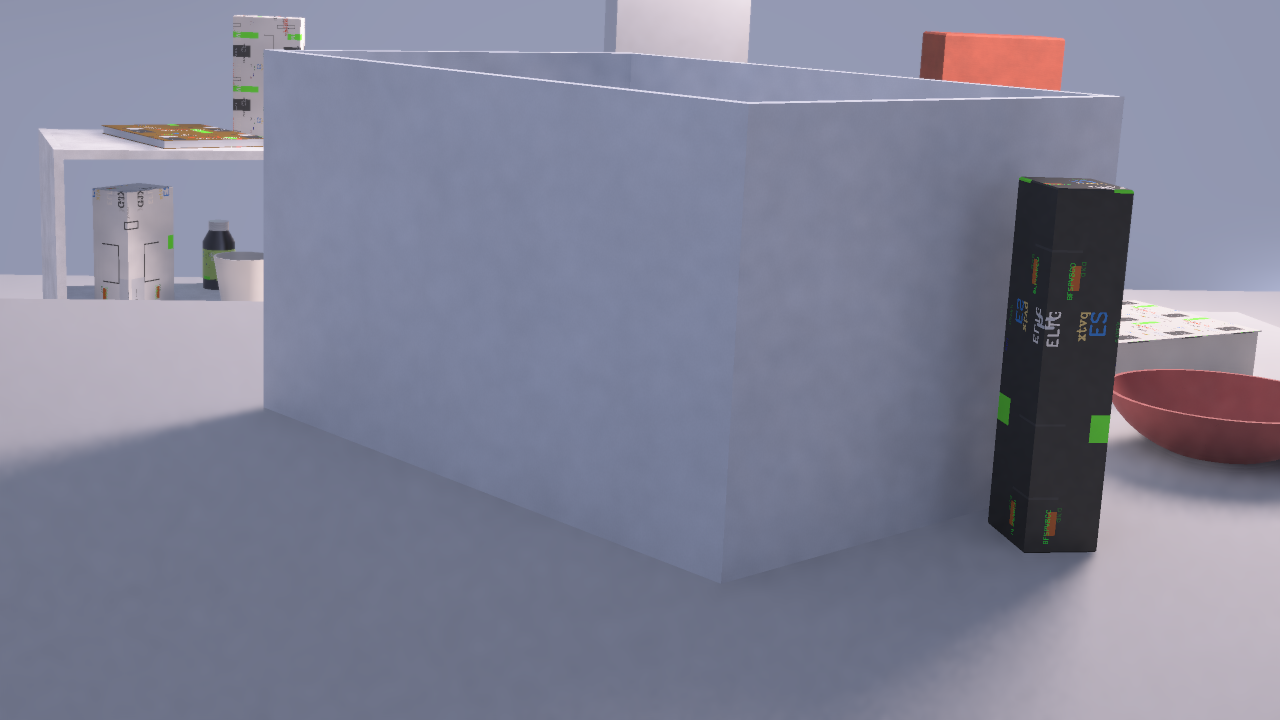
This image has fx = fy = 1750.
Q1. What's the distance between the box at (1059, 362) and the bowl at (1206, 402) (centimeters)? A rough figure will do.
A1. Just about 34 cm.

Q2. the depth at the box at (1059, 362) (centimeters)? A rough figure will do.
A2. Close to 85 cm.

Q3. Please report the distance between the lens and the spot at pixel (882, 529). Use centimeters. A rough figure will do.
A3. 89 cm.

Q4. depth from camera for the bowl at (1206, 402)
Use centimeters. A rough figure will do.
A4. About 115 cm.

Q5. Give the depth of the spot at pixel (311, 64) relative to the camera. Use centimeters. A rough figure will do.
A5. 101 cm or so.

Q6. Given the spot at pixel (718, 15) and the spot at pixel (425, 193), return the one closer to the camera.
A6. The spot at pixel (425, 193) is nearer the lens.

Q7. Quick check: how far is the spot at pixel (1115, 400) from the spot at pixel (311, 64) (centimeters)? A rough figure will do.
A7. Estimated: 53 cm.

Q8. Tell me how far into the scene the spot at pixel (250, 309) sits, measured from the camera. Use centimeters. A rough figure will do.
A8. Estimated at 140 cm.

